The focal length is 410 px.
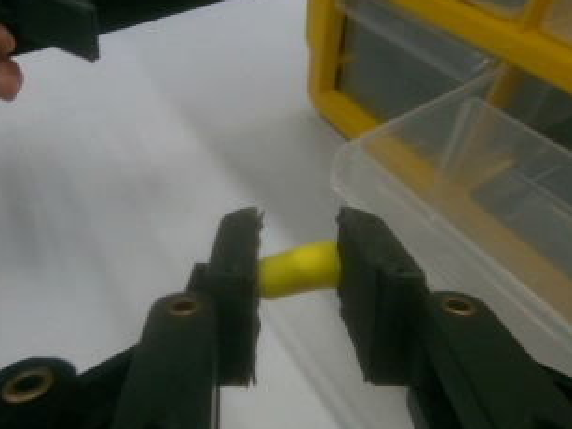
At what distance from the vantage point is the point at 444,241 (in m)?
0.127

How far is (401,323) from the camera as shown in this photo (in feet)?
0.239

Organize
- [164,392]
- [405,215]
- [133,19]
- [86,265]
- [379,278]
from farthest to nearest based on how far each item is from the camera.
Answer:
[133,19], [86,265], [405,215], [379,278], [164,392]

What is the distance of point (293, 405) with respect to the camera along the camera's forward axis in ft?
0.632

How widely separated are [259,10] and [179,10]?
94 mm

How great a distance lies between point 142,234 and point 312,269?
194 mm

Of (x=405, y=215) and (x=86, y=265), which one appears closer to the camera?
(x=405, y=215)

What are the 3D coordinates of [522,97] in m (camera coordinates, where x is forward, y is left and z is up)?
(0.192, -0.109, 0.054)

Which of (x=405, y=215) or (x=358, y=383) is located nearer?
(x=405, y=215)

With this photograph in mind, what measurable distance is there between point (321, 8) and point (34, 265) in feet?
0.803

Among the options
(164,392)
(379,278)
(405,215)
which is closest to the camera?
(164,392)

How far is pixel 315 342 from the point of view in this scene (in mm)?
213

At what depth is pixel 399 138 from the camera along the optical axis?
6.91 inches

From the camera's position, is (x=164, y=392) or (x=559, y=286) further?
(x=559, y=286)

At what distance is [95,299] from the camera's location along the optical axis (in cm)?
22.3

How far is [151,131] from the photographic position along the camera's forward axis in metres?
0.315

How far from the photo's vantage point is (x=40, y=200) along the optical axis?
26.7 centimetres

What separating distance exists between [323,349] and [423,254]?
0.100 m

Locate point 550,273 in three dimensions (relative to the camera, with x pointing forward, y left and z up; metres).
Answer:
(0.191, -0.120, -0.027)

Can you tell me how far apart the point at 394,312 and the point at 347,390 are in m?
0.143

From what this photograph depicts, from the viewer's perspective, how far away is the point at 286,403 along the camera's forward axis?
193 mm

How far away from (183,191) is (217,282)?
21.5 cm

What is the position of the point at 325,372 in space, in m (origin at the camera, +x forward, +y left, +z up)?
(0.204, -0.019, -0.079)
